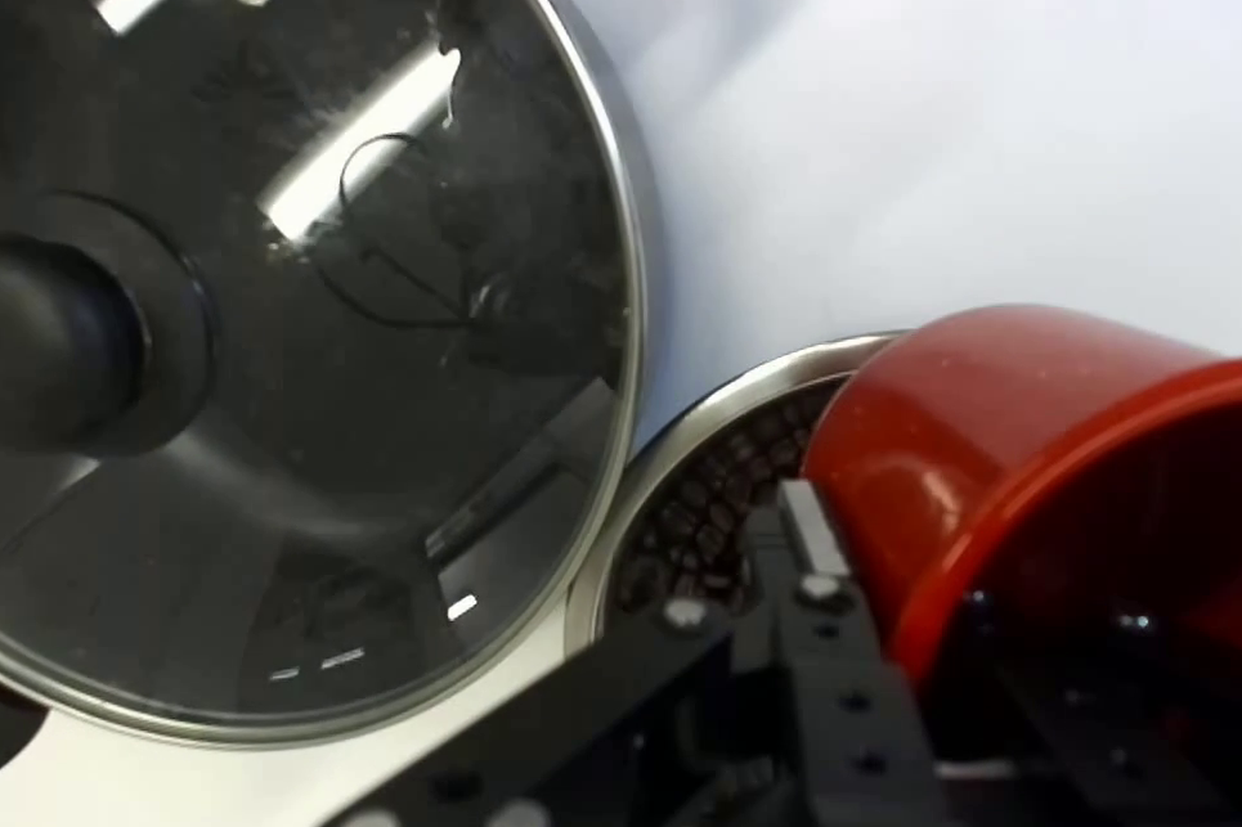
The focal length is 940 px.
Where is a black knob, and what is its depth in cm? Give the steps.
Location: (27, 329)
Opposite edges: (2, 445), (50, 243)
Size in the image = √((50 - 2)² + (445 - 243)²) = 208 px
Real size ≈ 4.4 cm
Depth = focal length × real size / size in the image = 940 × 4.4 / 208 = 19.9 cm
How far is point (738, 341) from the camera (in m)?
0.333
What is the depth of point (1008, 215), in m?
0.304
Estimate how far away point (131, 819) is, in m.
0.441
